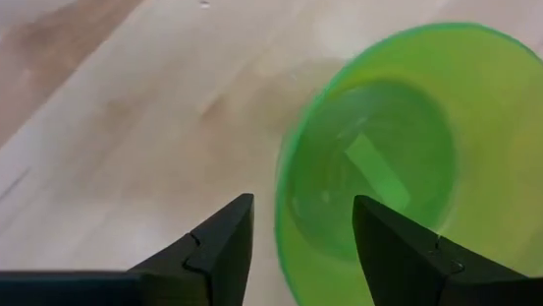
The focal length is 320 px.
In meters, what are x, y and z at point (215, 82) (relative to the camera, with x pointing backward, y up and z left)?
(-0.130, 0.029, 0.023)

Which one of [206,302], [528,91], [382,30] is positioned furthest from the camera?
[382,30]

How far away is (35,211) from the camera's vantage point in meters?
0.12

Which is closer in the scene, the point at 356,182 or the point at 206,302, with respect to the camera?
the point at 206,302

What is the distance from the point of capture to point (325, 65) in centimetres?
13.8

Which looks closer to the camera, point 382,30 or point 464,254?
point 464,254

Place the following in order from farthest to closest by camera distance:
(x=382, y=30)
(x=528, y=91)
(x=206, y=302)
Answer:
1. (x=382, y=30)
2. (x=528, y=91)
3. (x=206, y=302)

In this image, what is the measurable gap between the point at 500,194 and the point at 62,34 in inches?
7.45

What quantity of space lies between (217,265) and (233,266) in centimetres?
1.4

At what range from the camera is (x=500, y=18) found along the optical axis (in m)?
0.15

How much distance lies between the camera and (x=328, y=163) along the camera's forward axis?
144 millimetres

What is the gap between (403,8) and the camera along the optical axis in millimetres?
141

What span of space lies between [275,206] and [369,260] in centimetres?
5.8

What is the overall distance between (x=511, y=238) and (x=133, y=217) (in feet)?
0.53

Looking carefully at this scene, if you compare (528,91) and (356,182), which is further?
(356,182)

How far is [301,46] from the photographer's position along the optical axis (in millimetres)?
135

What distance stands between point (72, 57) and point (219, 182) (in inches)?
2.86

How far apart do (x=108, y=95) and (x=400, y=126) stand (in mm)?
126

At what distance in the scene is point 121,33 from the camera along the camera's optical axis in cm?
12.1

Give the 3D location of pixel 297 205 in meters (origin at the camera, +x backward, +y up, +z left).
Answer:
(-0.143, -0.023, -0.012)

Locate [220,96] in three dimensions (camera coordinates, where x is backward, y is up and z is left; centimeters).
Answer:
(-13.2, 2.3, 2.1)

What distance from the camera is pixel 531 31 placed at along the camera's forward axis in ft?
0.52

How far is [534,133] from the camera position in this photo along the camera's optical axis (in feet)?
0.40
